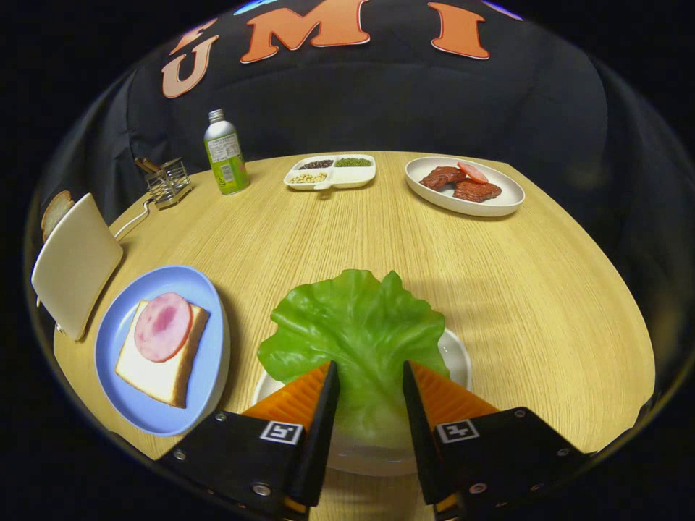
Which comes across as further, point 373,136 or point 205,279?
point 373,136

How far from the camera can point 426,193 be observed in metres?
0.306

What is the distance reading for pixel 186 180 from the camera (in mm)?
450

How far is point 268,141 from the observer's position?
1.987 ft

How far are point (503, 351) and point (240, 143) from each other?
2.759ft

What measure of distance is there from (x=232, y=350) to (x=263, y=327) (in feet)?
0.125

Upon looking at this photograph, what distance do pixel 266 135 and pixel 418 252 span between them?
633mm

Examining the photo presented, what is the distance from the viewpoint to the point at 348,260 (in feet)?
0.812

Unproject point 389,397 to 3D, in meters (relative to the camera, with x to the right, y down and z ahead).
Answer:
(0.023, 0.093, 0.116)

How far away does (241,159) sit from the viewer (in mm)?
388

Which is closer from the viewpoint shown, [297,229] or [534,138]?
[297,229]

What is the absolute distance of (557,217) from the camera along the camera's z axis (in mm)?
293

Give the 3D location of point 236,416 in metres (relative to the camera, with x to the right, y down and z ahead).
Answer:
(-0.047, 0.070, 0.067)

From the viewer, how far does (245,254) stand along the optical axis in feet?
0.885

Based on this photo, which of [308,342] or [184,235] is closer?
[308,342]

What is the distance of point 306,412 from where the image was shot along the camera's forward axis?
8.4 centimetres

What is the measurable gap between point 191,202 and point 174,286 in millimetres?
298
